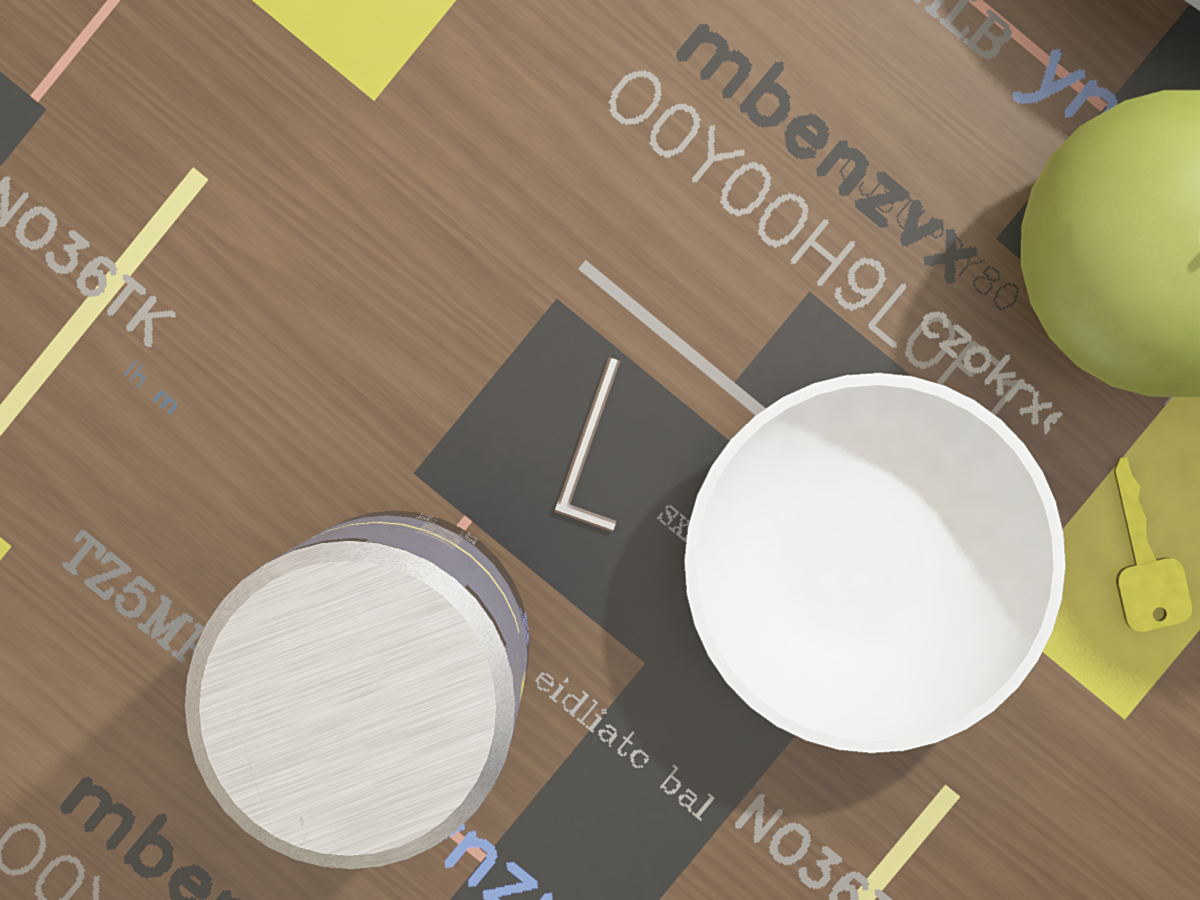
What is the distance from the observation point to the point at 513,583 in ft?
1.762

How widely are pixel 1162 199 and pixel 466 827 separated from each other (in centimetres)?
25.1

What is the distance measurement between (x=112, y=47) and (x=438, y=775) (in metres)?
0.232

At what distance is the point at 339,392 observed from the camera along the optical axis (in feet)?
1.781

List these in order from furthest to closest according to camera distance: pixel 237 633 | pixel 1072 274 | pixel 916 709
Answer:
1. pixel 916 709
2. pixel 1072 274
3. pixel 237 633

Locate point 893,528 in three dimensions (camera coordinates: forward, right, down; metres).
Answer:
(0.541, 0.081, 0.022)

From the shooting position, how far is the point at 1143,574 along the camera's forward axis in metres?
0.542

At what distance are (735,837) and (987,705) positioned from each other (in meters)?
0.083

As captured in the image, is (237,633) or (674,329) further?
(674,329)

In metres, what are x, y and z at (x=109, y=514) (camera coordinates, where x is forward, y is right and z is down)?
(0.544, -0.136, 0.018)

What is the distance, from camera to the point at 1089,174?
0.483 m

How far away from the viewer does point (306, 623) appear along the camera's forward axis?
1.426 feet

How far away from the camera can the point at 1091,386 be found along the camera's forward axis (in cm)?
54.3

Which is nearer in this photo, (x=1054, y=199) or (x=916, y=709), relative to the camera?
(x=1054, y=199)

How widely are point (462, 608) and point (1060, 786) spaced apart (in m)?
0.203

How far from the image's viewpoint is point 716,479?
20.21 inches

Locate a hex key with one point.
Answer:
(583, 452)

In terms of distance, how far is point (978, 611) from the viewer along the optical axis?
1.759ft
